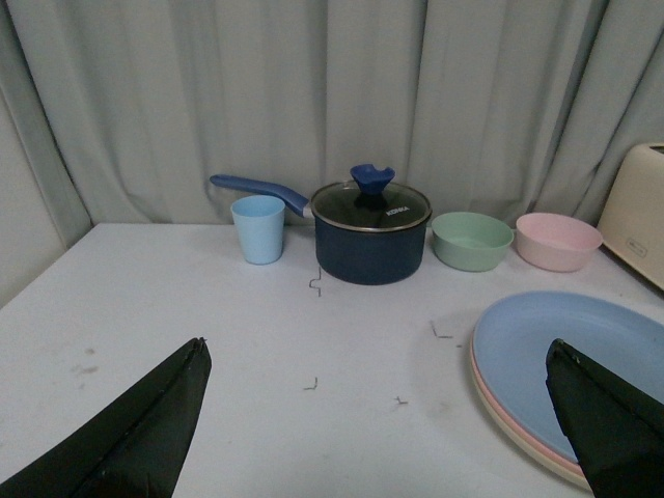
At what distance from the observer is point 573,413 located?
9.0cm

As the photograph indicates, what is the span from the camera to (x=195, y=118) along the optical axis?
59.5 cm

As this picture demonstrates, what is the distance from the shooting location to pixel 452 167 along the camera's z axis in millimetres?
633

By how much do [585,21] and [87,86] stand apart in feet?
2.185

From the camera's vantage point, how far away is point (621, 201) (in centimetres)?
60.8

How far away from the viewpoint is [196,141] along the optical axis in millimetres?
613

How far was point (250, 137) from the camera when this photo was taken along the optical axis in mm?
607

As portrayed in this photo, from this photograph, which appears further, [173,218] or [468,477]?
[173,218]

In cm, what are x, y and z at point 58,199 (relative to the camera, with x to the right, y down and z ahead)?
(-41.7, -8.4, 62.7)

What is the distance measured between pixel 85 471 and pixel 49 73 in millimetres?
660

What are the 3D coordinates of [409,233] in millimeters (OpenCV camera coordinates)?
(101, -27, 537)

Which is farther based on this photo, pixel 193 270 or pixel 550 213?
pixel 550 213

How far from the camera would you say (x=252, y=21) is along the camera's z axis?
20.49 inches

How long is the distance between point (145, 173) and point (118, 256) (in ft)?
0.448

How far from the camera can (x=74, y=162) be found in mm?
635

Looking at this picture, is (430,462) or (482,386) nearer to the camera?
(430,462)

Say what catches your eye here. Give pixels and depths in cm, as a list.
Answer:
- blue plate [529,340]: 45.1 cm

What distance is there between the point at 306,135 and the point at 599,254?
19.40 inches
